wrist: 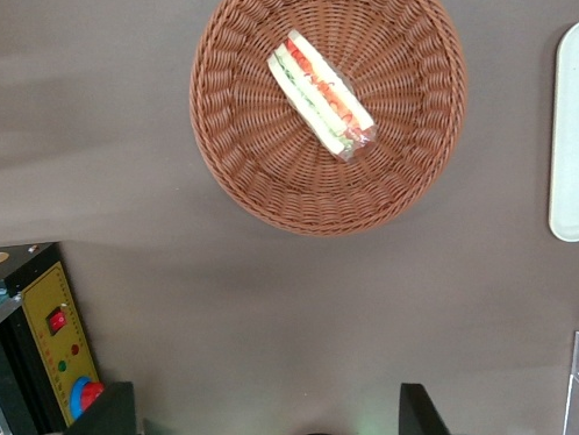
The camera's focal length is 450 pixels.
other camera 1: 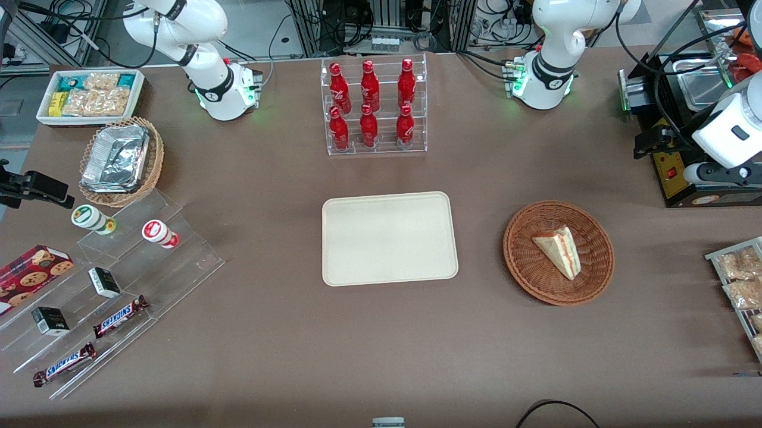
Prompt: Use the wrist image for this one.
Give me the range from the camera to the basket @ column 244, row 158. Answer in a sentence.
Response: I'd say 54.2 centimeters.

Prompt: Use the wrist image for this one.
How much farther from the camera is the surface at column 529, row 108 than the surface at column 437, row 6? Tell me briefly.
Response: 8.1 centimeters more distance.

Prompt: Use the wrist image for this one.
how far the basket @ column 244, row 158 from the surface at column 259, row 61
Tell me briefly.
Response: Around 11.0 centimeters.

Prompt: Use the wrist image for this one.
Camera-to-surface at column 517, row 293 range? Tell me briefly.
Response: About 60.5 centimeters.

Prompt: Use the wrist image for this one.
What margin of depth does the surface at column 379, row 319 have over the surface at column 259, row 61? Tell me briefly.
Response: Approximately 10.7 centimeters.

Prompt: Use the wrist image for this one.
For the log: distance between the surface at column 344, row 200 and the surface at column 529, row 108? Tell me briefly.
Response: Just about 24.4 centimeters.

